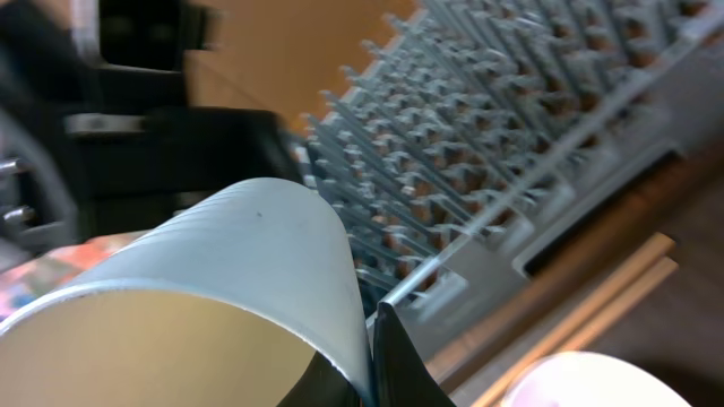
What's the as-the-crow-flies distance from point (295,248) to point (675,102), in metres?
0.292 m
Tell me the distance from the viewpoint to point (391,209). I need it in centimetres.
48.7 cm
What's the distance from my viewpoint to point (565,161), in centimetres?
26.0 cm
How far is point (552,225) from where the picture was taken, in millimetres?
292 mm
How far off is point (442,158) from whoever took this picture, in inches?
17.9 in
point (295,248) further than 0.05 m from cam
yes
